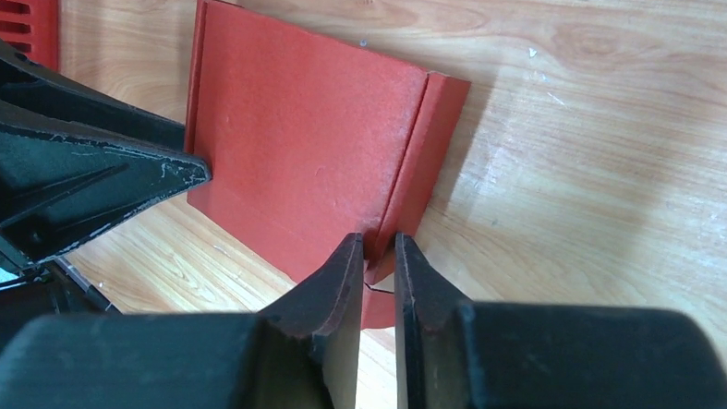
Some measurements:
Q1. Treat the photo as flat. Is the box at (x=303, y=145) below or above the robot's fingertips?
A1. Above

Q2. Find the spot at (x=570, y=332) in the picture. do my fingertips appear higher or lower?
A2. Higher

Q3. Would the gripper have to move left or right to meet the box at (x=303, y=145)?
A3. Left

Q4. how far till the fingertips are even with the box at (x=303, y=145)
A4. 36 mm

